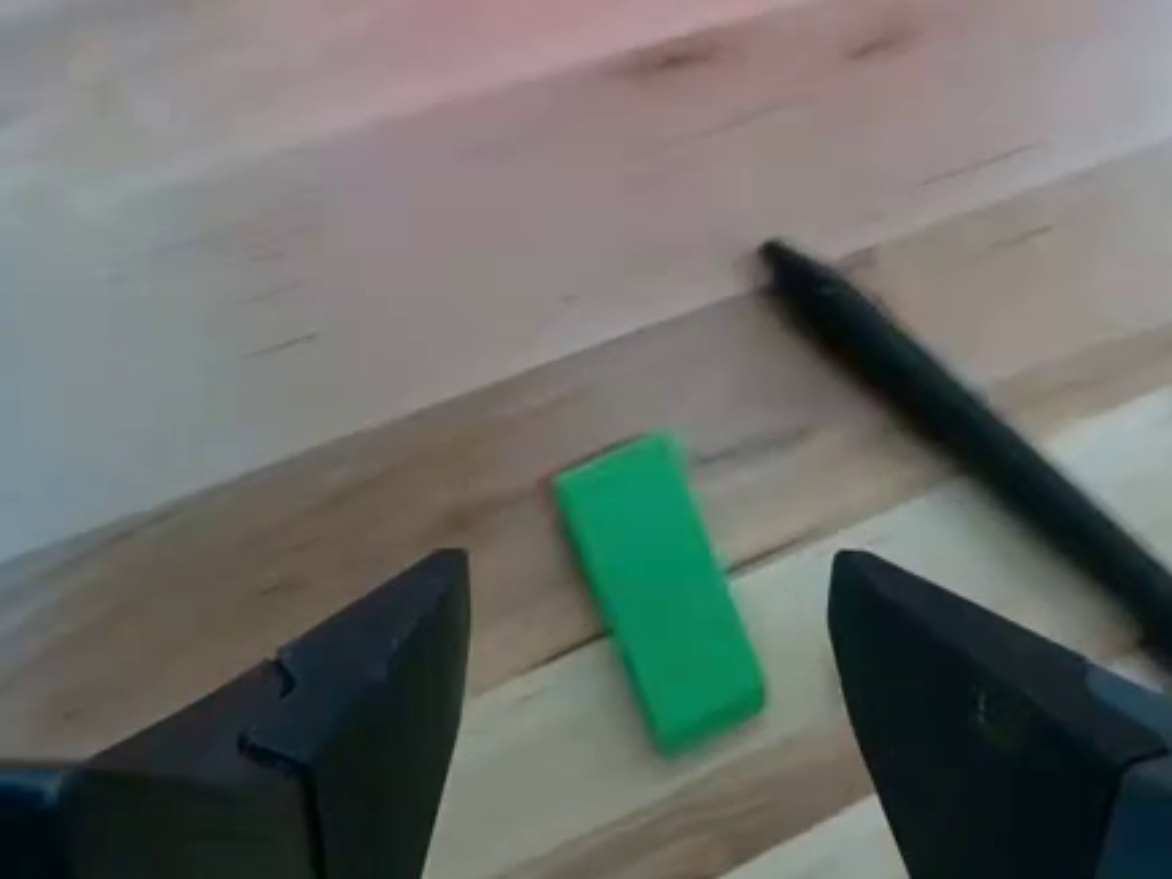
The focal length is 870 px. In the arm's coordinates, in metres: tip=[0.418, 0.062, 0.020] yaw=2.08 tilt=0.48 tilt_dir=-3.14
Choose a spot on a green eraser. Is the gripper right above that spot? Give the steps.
Green eraser: pixel (659, 592)
Going straight down, the gripper lands at: (611, 577)
Error right in the picture ≈ 0.008 m
Error up in the picture ≈ -0.002 m
Picture right, in the arm's axes = (cos(yaw), sin(yaw)) = (cos(2.08), sin(2.08)) = (-0.487, 0.873)
Picture up, in the arm's axes = (-sin(yaw), cos(yaw)) = (-0.873, -0.487)
Move = error right × picture right + error up × picture up = 0.008 × (-0.487, 0.873) + (-0.002) × (-0.873, -0.487) = (-0.002, 0.008) m
New position = tip + move = (0.418, 0.062) + (-0.002, 0.008) = (0.416, 0.070) m
Distance to move = √((-0.002)² + 0.008²) = 0.008 m
Lined up (within 0.02 m)? 0.008 < 0.02, so yes
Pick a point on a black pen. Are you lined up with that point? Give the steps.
Black pen: pixel (1038, 493)
Going straight down, the gripper lands at: (611, 577)
Error right in the picture ≈ 0.078 m
Error up in the picture ≈ 0.013 m
Picture right, in the arm's axes = (cos(yaw), sin(yaw)) = (cos(2.08), sin(2.08)) = (-0.487, 0.873)
Picture up, in the arm's axes = (-sin(yaw), cos(yaw)) = (-0.873, -0.487)
Move = error right × picture right + error up × picture up = 0.078 × (-0.487, 0.873) + 0.013 × (-0.873, -0.487) = (-0.049, 0.062) m
New position = tip + move = (0.418, 0.062) + (-0.049, 0.062) = (0.369, 0.124) m
Distance to move = √((-0.049)² + 0.062²) = 0.079 m
Lined up (within 0.02 m)? 0.079 ≥ 0.02, so no
